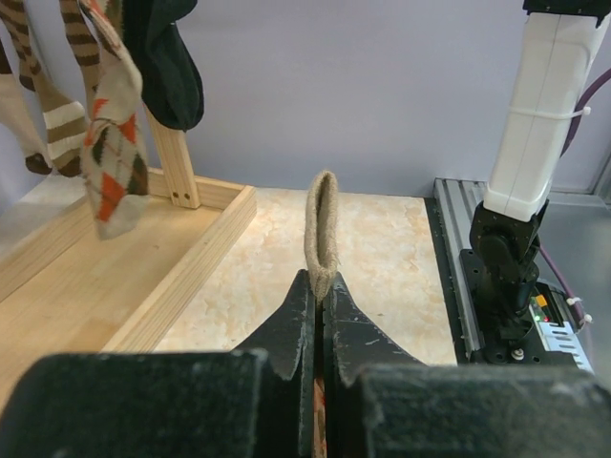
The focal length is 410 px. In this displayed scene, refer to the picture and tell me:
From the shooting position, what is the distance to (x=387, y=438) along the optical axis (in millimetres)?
30

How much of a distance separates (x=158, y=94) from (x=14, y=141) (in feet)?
1.301

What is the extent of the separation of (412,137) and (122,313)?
0.546 meters

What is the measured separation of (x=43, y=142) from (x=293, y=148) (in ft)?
1.297

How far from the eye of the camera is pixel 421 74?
67.4 cm

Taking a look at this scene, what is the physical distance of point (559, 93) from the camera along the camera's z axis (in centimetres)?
34.6

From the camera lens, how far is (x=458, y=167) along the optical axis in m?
0.760

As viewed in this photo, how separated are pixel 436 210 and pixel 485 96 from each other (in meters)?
0.207

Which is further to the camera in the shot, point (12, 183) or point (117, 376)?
point (12, 183)

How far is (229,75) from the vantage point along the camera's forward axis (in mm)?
717

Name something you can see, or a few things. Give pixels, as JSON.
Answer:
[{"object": "tan-cuffed sock", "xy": [322, 224]}]

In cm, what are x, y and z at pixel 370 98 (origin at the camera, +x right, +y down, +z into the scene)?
(11.3, -22.5, 70.8)

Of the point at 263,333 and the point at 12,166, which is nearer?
the point at 263,333

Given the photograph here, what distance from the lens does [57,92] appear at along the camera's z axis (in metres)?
0.528

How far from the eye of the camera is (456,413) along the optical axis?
3.1 cm

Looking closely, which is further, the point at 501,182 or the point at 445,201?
the point at 445,201

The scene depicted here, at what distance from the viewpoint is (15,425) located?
3.2cm

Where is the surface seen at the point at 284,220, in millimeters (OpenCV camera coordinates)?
(-33, -13, 676)
